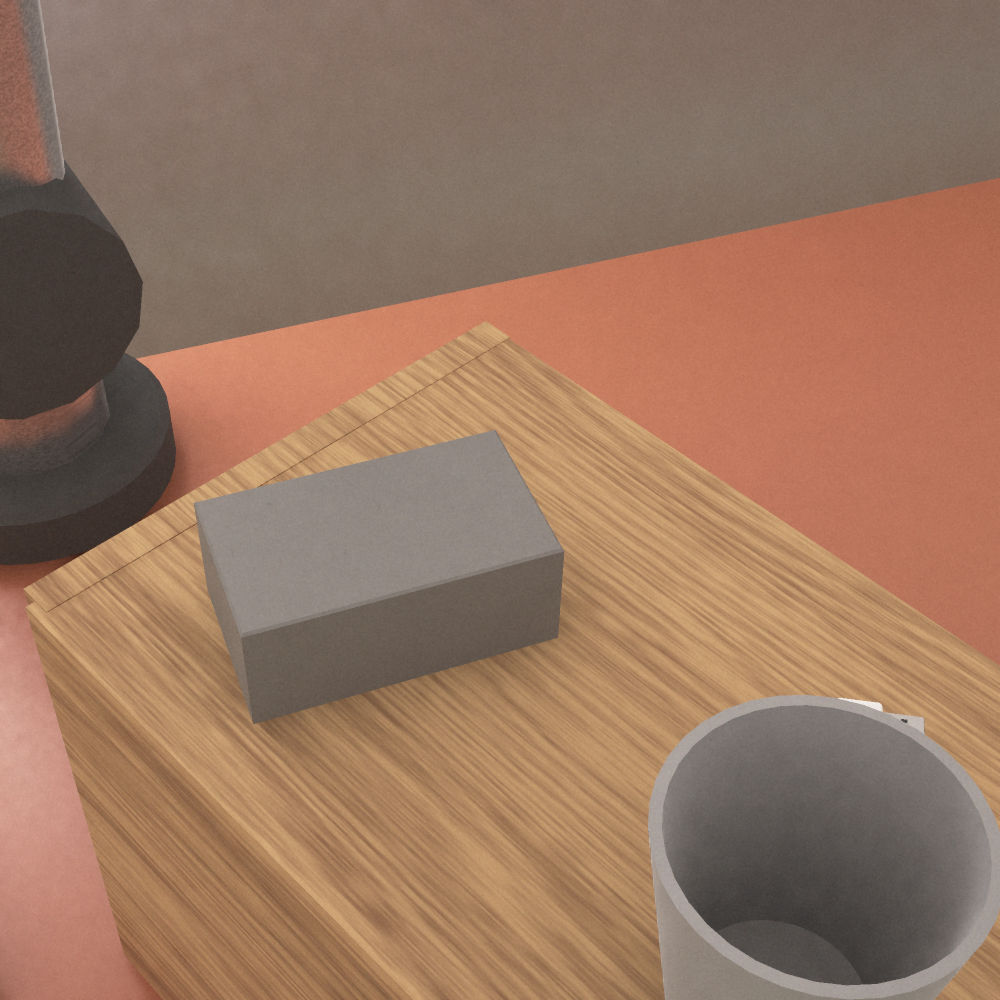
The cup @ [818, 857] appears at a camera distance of 39 centimetres.
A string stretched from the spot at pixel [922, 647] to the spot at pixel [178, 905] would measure 25 centimetres.
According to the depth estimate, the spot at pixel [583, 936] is 41 centimetres from the camera.
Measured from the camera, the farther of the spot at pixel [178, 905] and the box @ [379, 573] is the spot at pixel [178, 905].
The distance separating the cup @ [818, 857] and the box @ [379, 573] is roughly 14 centimetres.
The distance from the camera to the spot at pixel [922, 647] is 48 centimetres.
